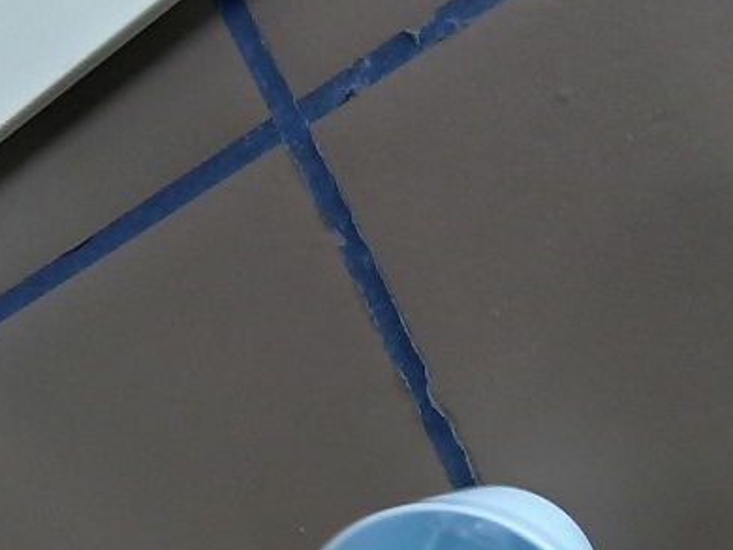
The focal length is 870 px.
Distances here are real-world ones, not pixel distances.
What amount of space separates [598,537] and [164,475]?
15.0 centimetres

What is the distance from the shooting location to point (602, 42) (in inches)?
10.71

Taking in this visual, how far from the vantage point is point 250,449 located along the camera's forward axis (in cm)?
29.8

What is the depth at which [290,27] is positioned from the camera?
0.303 metres

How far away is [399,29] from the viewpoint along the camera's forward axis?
0.291m

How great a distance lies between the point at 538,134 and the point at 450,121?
0.028 metres

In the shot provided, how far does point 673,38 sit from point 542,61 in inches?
1.46

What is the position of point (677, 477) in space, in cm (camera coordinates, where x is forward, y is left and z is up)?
(25.8, -9.0, -5.9)

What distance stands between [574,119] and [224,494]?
0.556 feet

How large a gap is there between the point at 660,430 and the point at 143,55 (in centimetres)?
21.8

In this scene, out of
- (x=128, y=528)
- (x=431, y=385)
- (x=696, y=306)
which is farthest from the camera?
(x=128, y=528)

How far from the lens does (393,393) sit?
0.931 feet

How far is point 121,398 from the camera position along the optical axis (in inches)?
12.38

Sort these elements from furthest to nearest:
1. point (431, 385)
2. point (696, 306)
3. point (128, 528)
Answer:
1. point (128, 528)
2. point (431, 385)
3. point (696, 306)

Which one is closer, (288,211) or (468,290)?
(468,290)

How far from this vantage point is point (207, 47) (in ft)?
1.022

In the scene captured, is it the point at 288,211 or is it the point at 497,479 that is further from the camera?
the point at 288,211

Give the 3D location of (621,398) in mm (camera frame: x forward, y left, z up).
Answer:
(264, -75, -37)

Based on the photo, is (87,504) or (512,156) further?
(87,504)

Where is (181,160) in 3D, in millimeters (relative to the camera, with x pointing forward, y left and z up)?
(312, 67, 41)

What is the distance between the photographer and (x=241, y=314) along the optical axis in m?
0.302

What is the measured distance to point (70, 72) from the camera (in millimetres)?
315

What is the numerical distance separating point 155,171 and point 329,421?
0.366 ft
